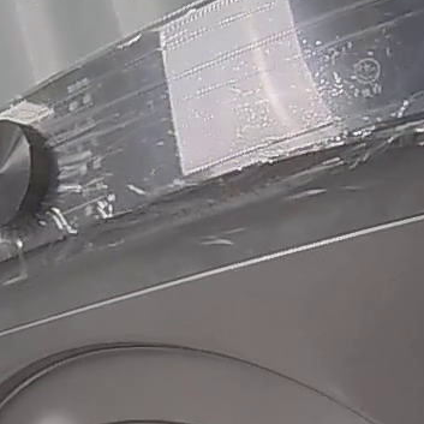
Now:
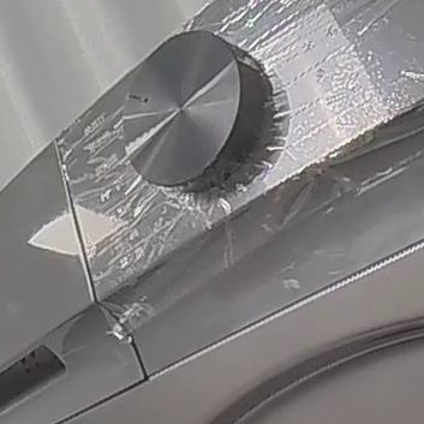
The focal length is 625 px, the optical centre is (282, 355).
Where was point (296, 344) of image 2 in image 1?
[60, 339]
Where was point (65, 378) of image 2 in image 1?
out of view
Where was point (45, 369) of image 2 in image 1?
out of view
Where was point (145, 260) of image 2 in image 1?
out of view
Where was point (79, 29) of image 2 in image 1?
out of view
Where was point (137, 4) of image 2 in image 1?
out of view
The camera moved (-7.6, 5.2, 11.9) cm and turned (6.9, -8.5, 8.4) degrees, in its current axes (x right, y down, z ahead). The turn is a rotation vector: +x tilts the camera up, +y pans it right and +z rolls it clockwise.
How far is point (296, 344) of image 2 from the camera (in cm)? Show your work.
Same point in image 1: (60, 339)
Lens distortion: too large to triangulate
Depth by eye ≈ 23.9 cm
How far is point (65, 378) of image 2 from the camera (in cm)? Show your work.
Same point in image 1: out of view, so can't triangulate
Depth by eye ≈ 30.2 cm
